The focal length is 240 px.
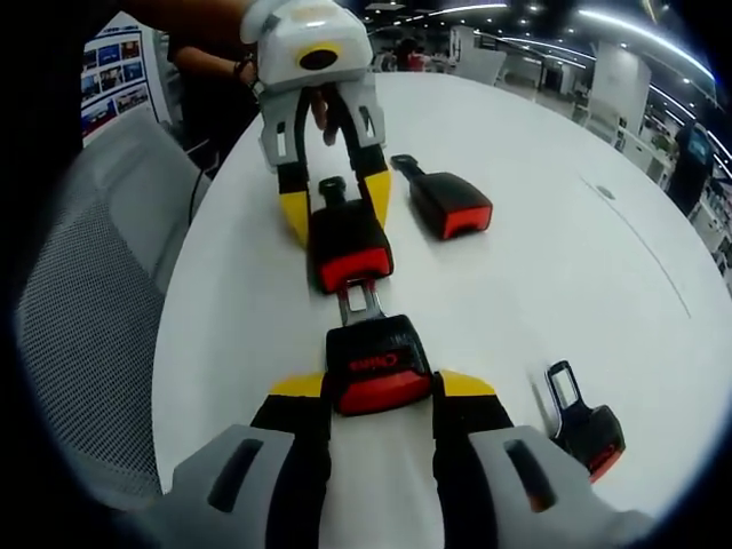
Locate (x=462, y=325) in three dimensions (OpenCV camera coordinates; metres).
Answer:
(0.058, 0.036, 0.146)

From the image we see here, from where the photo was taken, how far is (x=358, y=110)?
0.159 metres

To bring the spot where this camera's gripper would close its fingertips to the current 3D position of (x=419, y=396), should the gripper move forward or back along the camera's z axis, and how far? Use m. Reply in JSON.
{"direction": "back", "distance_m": 0.019}

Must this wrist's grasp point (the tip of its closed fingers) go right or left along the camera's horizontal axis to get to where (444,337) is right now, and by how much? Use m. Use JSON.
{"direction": "right", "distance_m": 0.040}

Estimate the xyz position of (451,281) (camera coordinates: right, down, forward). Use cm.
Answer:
(5.6, 0.8, 16.8)

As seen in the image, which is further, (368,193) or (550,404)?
(368,193)

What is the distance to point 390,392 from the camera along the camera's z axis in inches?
4.05

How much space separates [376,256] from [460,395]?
100 mm

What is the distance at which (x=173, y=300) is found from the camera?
17.7cm

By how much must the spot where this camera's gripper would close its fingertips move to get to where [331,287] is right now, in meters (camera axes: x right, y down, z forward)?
(-0.032, -0.050, 0.035)

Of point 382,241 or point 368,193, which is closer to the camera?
point 382,241

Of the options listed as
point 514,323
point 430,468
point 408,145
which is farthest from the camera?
point 408,145

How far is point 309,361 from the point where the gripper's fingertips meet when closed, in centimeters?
4.6

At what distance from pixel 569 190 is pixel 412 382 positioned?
332mm

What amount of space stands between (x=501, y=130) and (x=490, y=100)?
395 millimetres

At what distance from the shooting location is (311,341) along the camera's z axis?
0.483 ft

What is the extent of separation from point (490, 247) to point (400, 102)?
548mm

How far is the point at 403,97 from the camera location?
1.871 ft

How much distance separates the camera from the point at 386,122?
40.1cm

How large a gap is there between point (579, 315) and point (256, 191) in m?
0.368

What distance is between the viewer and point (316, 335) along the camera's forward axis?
150 millimetres

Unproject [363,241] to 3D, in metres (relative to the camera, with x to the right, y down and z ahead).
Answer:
(-0.007, -0.019, 0.158)

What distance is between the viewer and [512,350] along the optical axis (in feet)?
0.425

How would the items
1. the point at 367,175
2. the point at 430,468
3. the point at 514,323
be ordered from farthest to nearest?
the point at 367,175, the point at 514,323, the point at 430,468

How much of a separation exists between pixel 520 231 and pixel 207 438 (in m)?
0.304

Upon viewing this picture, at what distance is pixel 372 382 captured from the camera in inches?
4.08

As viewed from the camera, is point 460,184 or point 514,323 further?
point 460,184
